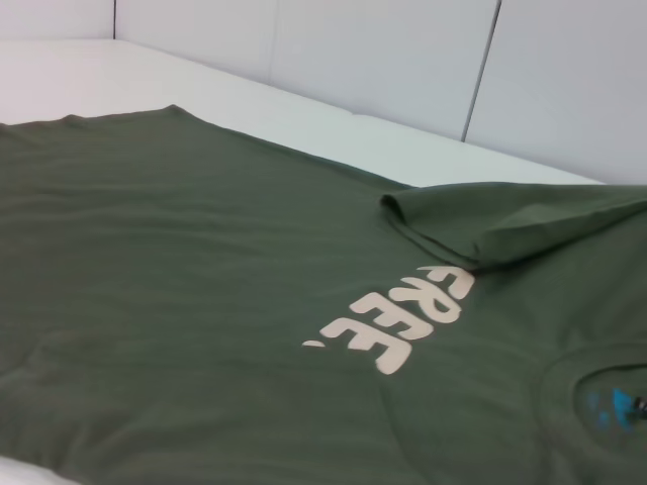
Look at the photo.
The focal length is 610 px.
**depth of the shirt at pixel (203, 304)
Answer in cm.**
40.1 cm

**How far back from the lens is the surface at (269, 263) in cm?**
46.8 cm

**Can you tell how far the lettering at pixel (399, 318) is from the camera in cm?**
41.9 cm

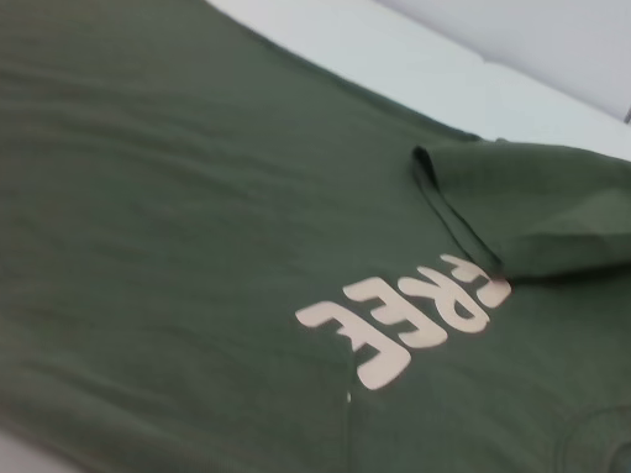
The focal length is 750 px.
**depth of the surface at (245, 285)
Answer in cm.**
37.3 cm

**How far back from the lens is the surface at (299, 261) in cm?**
40.6 cm

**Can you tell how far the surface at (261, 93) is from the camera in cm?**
61.4 cm

